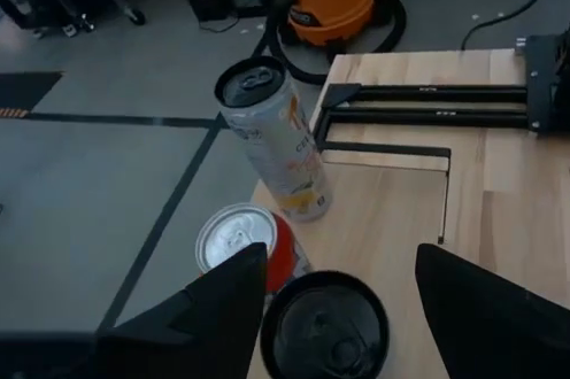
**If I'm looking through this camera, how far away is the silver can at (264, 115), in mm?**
approximately 255 mm

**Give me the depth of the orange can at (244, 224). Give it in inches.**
approximately 9.3 in

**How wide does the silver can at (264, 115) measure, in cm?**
approximately 5.3 cm

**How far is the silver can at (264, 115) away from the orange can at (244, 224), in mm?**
approximately 77 mm

